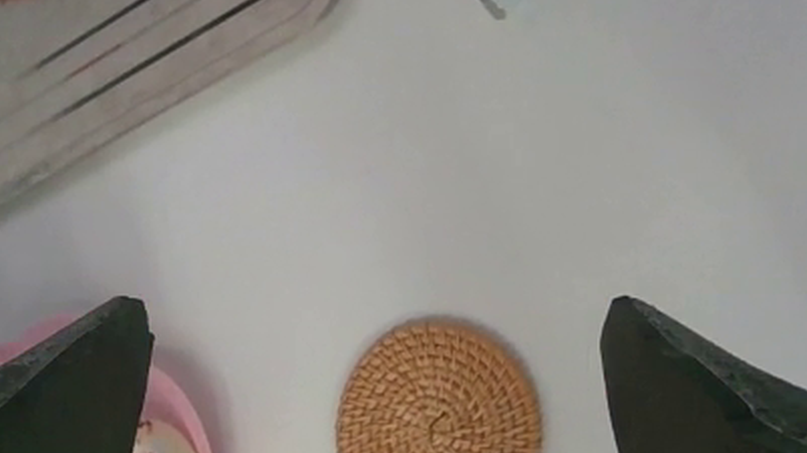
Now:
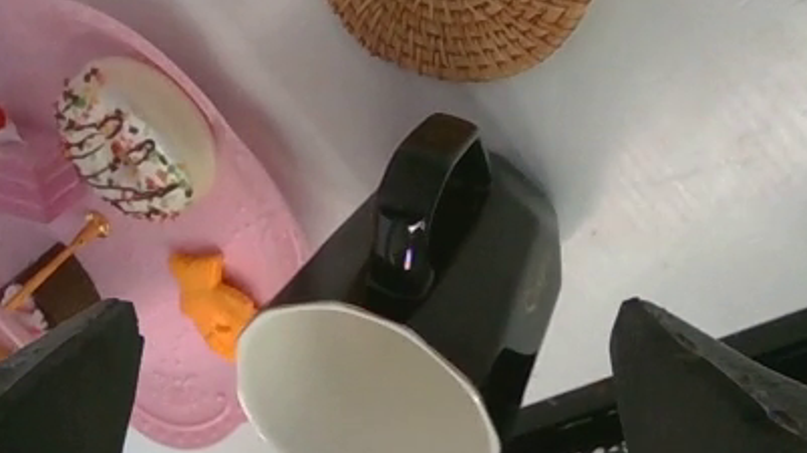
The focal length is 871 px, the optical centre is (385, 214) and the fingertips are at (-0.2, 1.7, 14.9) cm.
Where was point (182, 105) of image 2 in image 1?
out of view
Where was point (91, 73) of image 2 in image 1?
[145, 423]
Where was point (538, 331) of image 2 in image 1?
out of view
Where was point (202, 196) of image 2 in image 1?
out of view
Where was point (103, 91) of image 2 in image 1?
[147, 437]
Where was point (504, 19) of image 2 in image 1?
out of view
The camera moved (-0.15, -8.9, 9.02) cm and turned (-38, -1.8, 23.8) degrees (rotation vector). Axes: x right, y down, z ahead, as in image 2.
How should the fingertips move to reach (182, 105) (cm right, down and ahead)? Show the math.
Match in image 1: out of view, so can't triangulate
Estimated depth ≈ 33.5 cm
Right of the camera = (x − centre x) × depth ÷ focal length = (182 − 385) × 33.5 ÷ 871 = -7.8 cm
Down from the camera = (y − centre y) × depth ÷ focal length = (105 − 214) × 33.5 ÷ 871 = -4.2 cm
Offset = (right, down, depth) − fingertips = (-7.8, -4.2, 33.5) − (-0.2, 1.7, 14.9) = (-7.6, -5.9, 18.6) cm
Between the fingers? no
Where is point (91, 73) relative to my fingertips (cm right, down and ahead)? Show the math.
Match in image 1: (145, 423)
Lens distortion: small
Without the rotation = (145, 423) rotated by (38, 1.8, -23.8) degrees = (150, -83)
Disparity in y = -83 − 73 = -156 px
Pixels from centre = -83 − 214 = -297 px
Depth = (focal length × move down − pixels from centre × move ahead) ÷ disparity = (871 × (-8.9) − (-297) × 9.02) ÷ (-156) = (-7751.9 − (-2678.94)) ÷ (-156) = -5072.96 ÷ (-156) = 32.5 cm
Right of the camera = (x − centre x) × depth ÷ focal length = (91 − 385) × 32.5 ÷ 871 = -11.0 cm
Down from the camera = (y − centre y) × depth ÷ focal length = (73 − 214) × 32.5 ÷ 871 = -5.3 cm
Offset = (right, down, depth) − fingertips = (-11.0, -5.3, 32.5) − (-0.2, 1.7, 14.9) = (-10.8, -7.0, 17.6) cm
Between the fingers? no
